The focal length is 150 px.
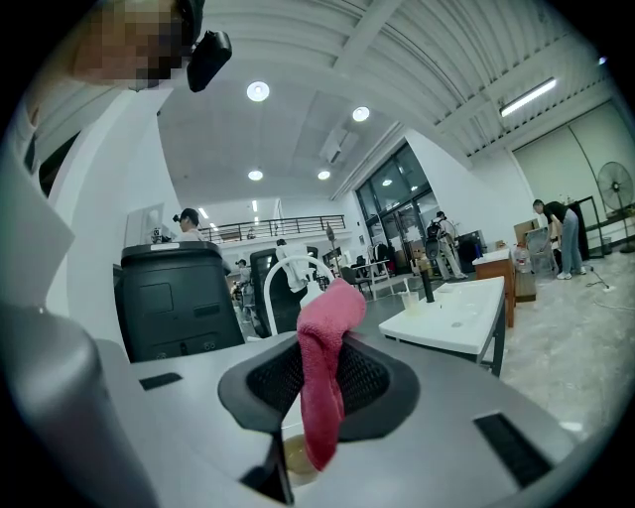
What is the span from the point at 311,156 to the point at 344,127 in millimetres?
1633

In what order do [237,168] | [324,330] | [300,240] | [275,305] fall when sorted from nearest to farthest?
[324,330] < [275,305] < [237,168] < [300,240]

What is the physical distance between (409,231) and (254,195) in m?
6.13

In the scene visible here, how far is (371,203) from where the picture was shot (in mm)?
6098

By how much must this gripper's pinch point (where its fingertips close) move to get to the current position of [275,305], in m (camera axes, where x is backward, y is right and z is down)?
(-0.882, -0.308, 0.278)

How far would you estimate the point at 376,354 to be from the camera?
2.54 inches

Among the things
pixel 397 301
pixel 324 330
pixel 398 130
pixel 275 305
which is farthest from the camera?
pixel 398 130

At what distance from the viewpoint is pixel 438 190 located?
3.41 m

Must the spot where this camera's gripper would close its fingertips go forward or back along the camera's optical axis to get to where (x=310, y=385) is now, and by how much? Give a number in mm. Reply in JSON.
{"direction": "back", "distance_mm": 22}

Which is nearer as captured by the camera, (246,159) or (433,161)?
(433,161)

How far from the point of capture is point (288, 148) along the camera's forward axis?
4.45m

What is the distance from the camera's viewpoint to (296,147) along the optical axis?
450.8 cm

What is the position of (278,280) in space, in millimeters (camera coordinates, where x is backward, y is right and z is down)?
(-979, -285, 154)

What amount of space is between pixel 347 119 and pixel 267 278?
18.439ft

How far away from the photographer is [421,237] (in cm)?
438.5

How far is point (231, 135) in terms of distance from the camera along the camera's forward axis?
3264 mm

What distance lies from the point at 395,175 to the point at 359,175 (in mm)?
1572

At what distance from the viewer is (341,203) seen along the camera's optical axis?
7.18m

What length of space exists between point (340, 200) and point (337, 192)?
1.647 feet

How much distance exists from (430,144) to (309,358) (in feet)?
18.23

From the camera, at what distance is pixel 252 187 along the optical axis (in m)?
5.45

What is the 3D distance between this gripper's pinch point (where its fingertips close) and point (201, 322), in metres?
0.76

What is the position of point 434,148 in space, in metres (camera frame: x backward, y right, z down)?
(-3.111, 3.242, -3.130)

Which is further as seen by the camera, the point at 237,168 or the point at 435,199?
the point at 237,168

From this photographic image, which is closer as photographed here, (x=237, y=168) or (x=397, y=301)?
(x=397, y=301)

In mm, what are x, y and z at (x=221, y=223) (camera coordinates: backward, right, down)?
(-5348, -4006, -1364)

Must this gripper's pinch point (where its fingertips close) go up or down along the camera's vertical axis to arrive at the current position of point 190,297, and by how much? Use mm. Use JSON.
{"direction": "down", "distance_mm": 132}
